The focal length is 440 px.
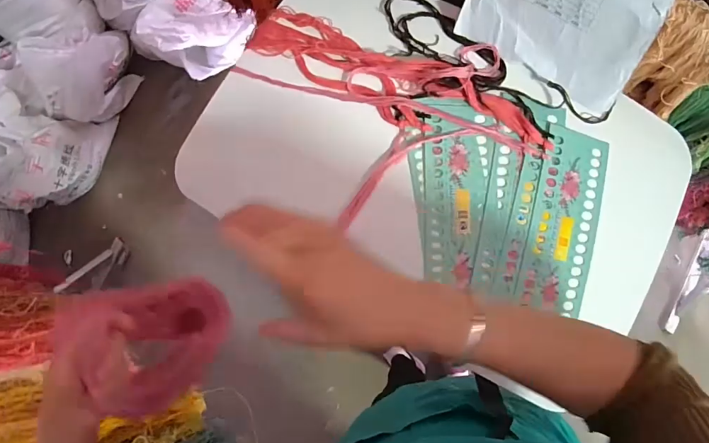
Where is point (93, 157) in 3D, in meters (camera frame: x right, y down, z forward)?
(-1.101, -0.274, 1.585)

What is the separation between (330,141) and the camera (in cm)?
48.8

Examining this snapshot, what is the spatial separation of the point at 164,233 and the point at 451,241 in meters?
1.36

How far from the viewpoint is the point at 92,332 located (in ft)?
1.06

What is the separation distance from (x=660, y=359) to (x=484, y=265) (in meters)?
0.22

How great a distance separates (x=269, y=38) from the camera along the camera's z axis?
0.54 meters

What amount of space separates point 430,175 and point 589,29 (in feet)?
0.82

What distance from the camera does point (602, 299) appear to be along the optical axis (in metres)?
0.43

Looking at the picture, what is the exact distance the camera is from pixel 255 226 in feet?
1.09

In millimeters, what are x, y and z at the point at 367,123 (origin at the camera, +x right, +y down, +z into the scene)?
(14, -112, 489)

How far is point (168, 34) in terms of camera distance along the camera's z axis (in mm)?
1516

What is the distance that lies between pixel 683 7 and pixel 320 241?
445 millimetres

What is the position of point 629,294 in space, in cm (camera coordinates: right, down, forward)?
(31.0, 8.2, 41.8)

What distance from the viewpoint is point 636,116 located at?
1.465 feet

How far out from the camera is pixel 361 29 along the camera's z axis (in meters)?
0.52

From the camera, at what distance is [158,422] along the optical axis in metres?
0.81

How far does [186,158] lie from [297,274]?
30.1 centimetres
